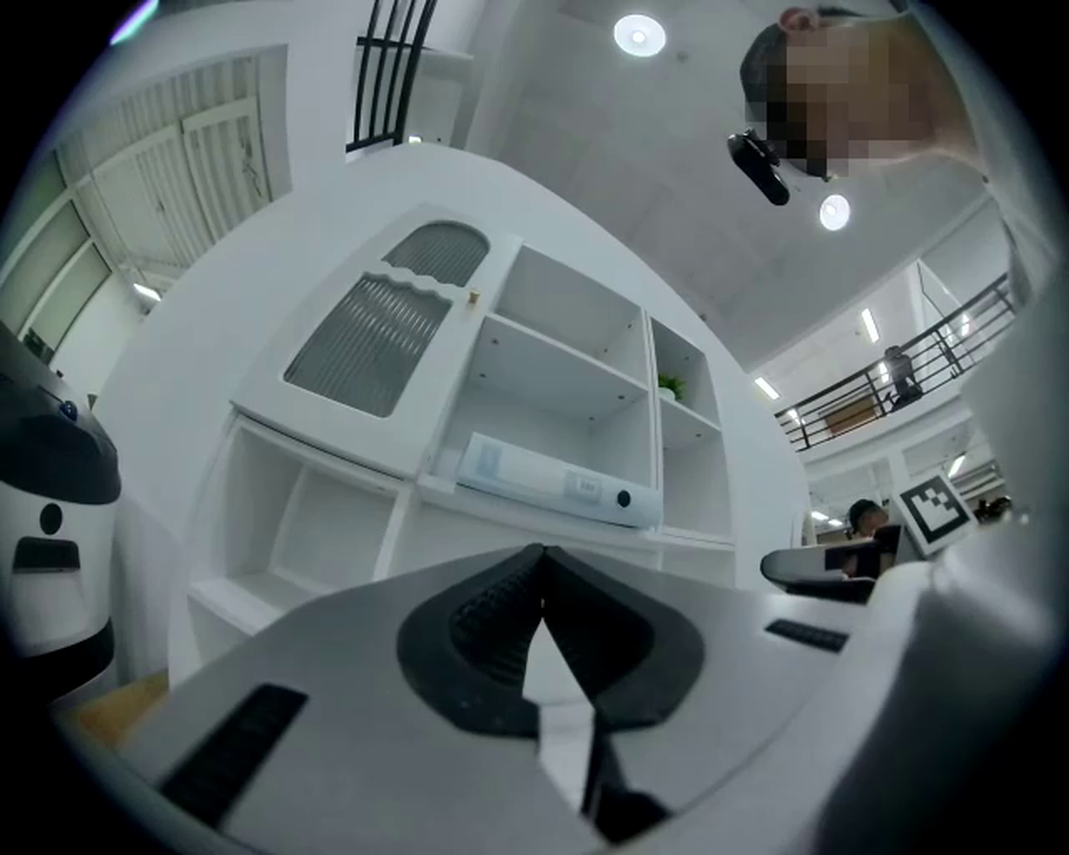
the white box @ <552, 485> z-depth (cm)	32.0
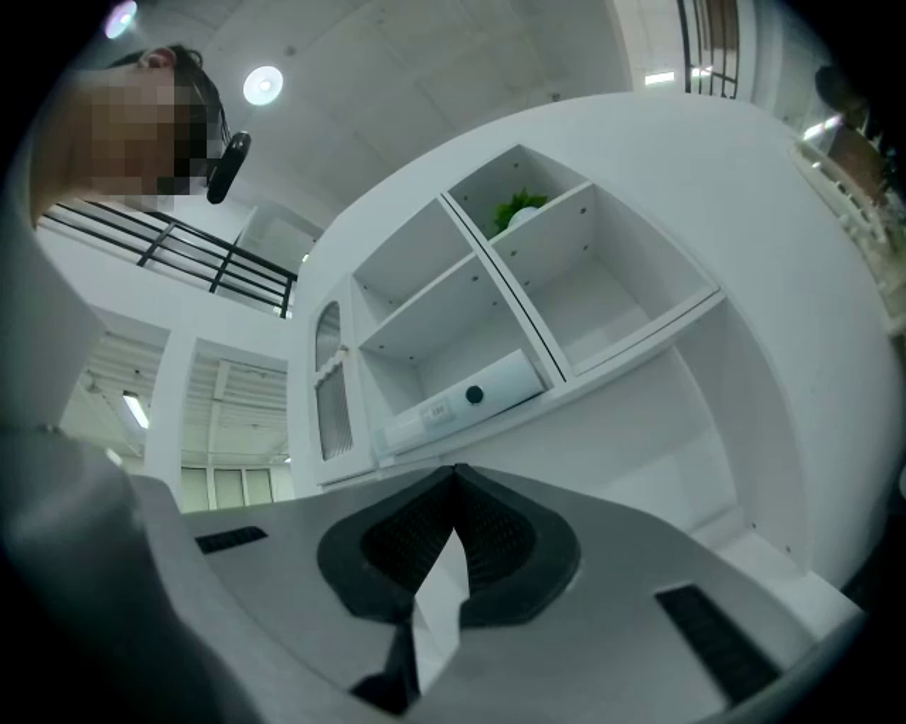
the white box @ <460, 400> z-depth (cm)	31.0
